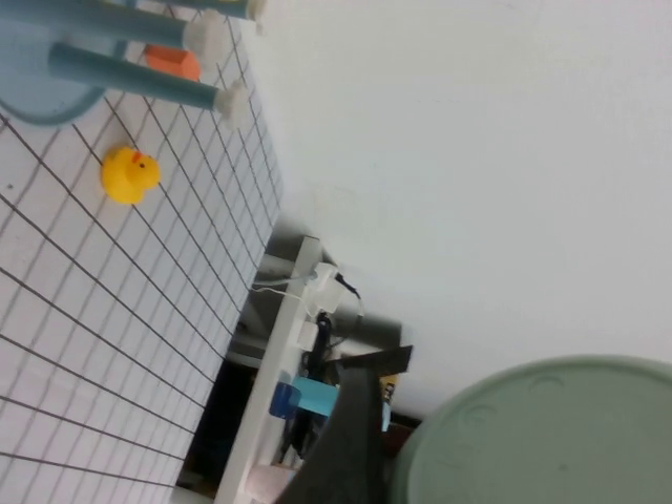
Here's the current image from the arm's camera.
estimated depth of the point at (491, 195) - 86 cm
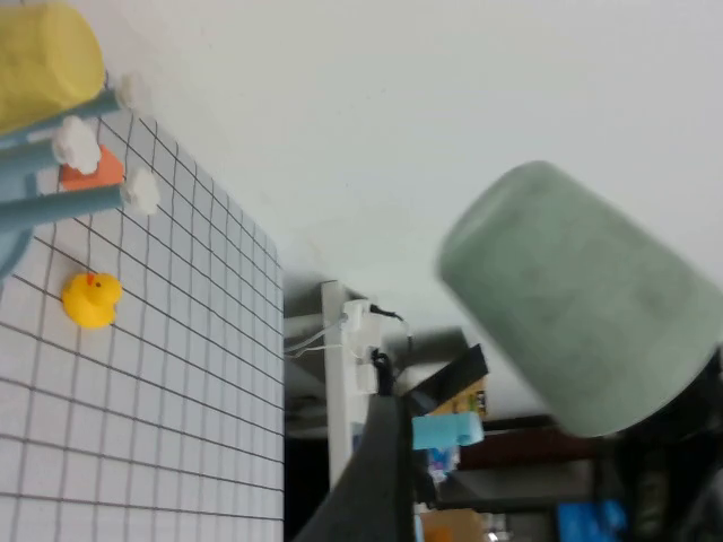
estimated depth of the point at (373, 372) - 131 cm
